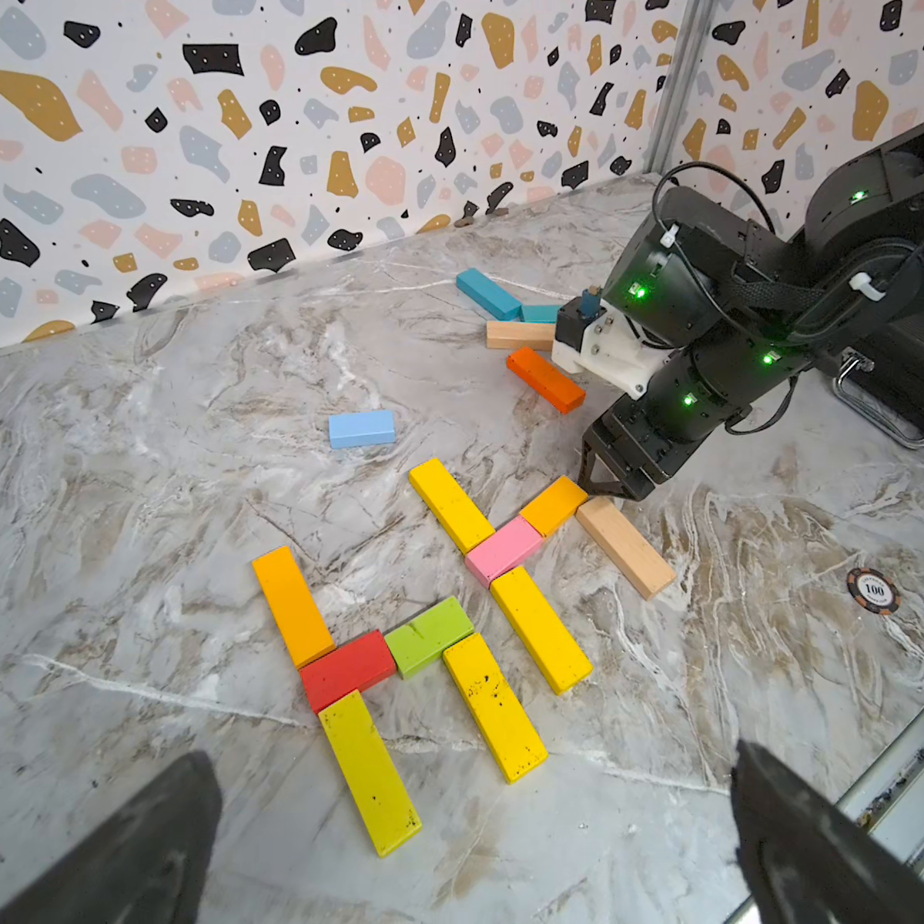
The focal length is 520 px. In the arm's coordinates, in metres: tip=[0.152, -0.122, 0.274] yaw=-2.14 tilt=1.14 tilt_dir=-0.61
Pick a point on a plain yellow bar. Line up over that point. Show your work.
Plain yellow bar: pixel (293, 607)
Spot straight below the gripper: (439, 874)
Offset right in the image ≈ -0.112 m
Offset up in the image ≈ 0.148 m
Image right, in the arm's axes = (cos(yaw), sin(yaw)) = (cos(-2.14), sin(-2.14)) = (-0.539, -0.842)
Image up, in the arm's axes = (-sin(yaw), cos(yaw)) = (0.842, -0.539)
Move = offset right × image right + offset up × image up = -0.112 × (-0.539, -0.842) + 0.148 × (0.842, -0.539) = (0.185, 0.015) m
New position = tip + move = (0.152, -0.122) + (0.185, 0.015) = (0.337, -0.107) m
Length of the move = √(0.185² + 0.015²) = 0.186 m
Lined up to begin with (within 0.02 m)? 0.186 ≥ 0.02, so no
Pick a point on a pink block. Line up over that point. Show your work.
Pink block: pixel (509, 547)
Spot straight below the gripper: (439, 874)
Offset right in the image ≈ 0.048 m
Offset up in the image ≈ 0.199 m
Image right, in the arm's axes = (cos(yaw), sin(yaw)) = (cos(-2.14), sin(-2.14)) = (-0.539, -0.842)
Image up, in the arm's axes = (-sin(yaw), cos(yaw)) = (0.842, -0.539)
Move = offset right × image right + offset up × image up = 0.048 × (-0.539, -0.842) + 0.199 × (0.842, -0.539) = (0.142, -0.148) m
New position = tip + move = (0.152, -0.122) + (0.142, -0.148) = (0.294, -0.270) m
Length of the move = √(0.142² + (-0.148)²) = 0.205 m
Lined up to begin with (within 0.02 m)? 0.205 ≥ 0.02, so no
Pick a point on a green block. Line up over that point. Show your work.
Green block: pixel (422, 640)
Spot straight below the gripper: (439, 874)
Offset right in the image ≈ -0.018 m
Offset up in the image ≈ 0.128 m
Image right, in the arm's axes = (cos(yaw), sin(yaw)) = (cos(-2.14), sin(-2.14)) = (-0.539, -0.842)
Image up, in the arm's axes = (-sin(yaw), cos(yaw)) = (0.842, -0.539)
Move = offset right × image right + offset up × image up = -0.018 × (-0.539, -0.842) + 0.128 × (0.842, -0.539) = (0.117, -0.054) m
New position = tip + move = (0.152, -0.122) + (0.117, -0.054) = (0.269, -0.176) m
Length of the move = √(0.117² + (-0.054)²) = 0.129 m
Lined up to begin with (within 0.02 m)? 0.129 ≥ 0.02, so no
